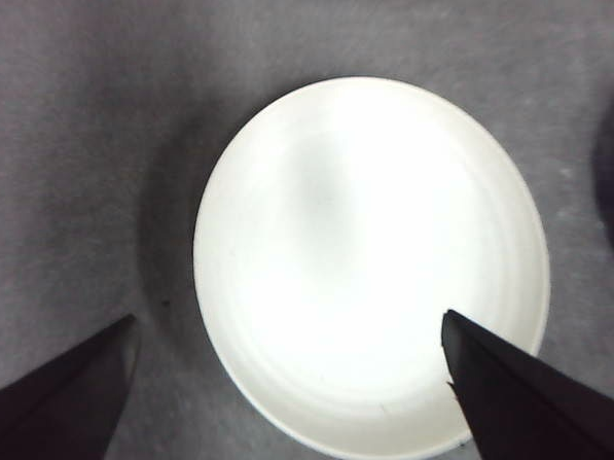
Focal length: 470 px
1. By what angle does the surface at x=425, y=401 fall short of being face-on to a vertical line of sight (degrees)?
37 degrees
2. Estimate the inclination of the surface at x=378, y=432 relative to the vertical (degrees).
38 degrees
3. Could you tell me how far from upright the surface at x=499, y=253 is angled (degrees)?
57 degrees
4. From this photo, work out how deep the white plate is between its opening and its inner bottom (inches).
0.9 inches
